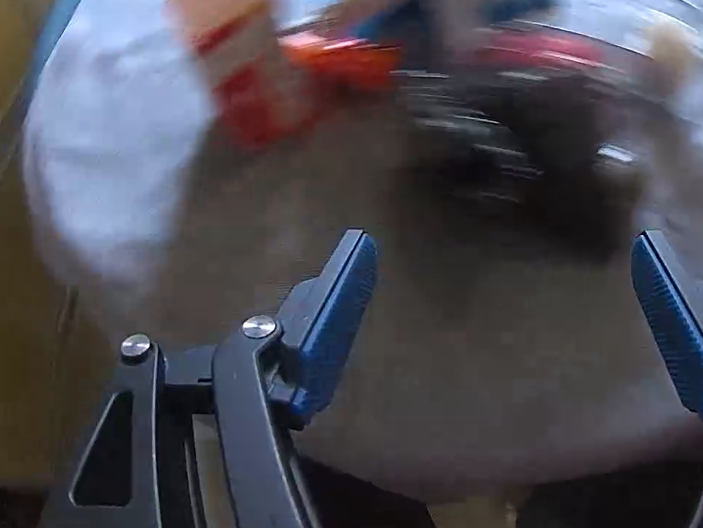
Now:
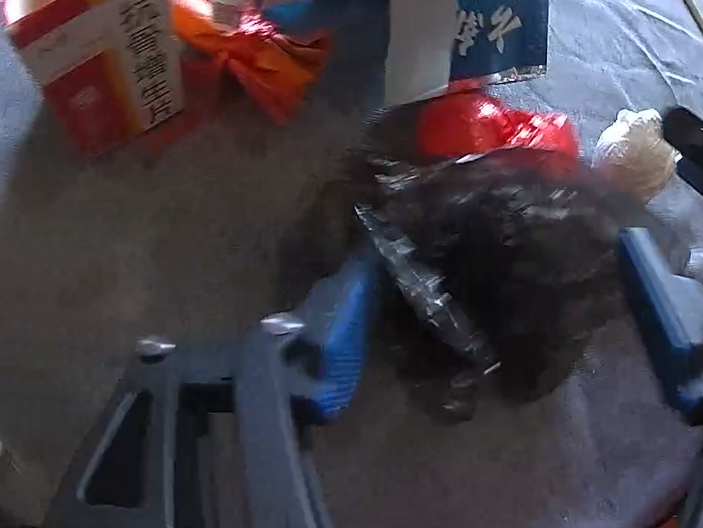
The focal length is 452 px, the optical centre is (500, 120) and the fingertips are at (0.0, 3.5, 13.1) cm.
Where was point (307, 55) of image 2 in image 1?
[392, 49]
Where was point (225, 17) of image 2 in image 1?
[326, 40]
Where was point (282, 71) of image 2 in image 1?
[378, 60]
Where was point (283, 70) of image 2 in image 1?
[379, 59]
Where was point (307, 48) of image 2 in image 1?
[390, 47]
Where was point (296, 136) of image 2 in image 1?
[398, 104]
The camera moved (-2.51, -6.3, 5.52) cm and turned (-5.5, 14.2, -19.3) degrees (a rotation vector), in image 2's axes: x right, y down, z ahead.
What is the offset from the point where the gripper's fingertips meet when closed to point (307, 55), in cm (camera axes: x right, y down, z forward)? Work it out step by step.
Match in image 1: (392, 49)
Lens distortion: large, but it mostly cancels out here
With the camera's turn undone = (392, 49) rotated by (5.5, -14.2, 19.3) degrees = (303, -60)
Parallax in y = -60 − 55 = -115 px
Pixels from centre = -60 − 120 = -180 px
Depth = (focal length × move down − pixels from centre × move ahead) ÷ parallax = (452 × (-6.3) − (-180) × 5.52) ÷ (-115) = (-2847.6 − (-993.6)) ÷ (-115) = -1854 ÷ (-115) = 16.1 cm
Right of the camera ≈ -7.4 cm
Down from the camera ≈ -2.5 cm
From the fingertips = (right, down, depth) − fingertips = (-7.4, -2.5, 16.1) − (0.0, 3.5, 13.1) = (-7.4, -6.0, 3.0) cm
Between the fingers? no
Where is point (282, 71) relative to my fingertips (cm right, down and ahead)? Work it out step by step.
Match in image 1: (378, 60)
Lens distortion: large, but it mostly cancels out here
With the camera's turn undone = (378, 60) rotated by (5.5, -14.2, 19.3) degrees = (283, -55)
Parallax in y = -55 − 71 = -126 px
Pixels from centre = -55 − 120 = -175 px
Depth = (focal length × move down − pixels from centre × move ahead) ÷ parallax = (452 × (-6.3) − (-175) × 5.52) ÷ (-126) = (-2847.6 − (-966)) ÷ (-126) = -1881.6 ÷ (-126) = 14.9 cm
Right of the camera ≈ -7.9 cm
Down from the camera ≈ -1.7 cm
From the fingertips = (right, down, depth) − fingertips = (-7.9, -1.7, 14.9) − (0.0, 3.5, 13.1) = (-7.9, -5.2, 1.8) cm
Between the fingers? no
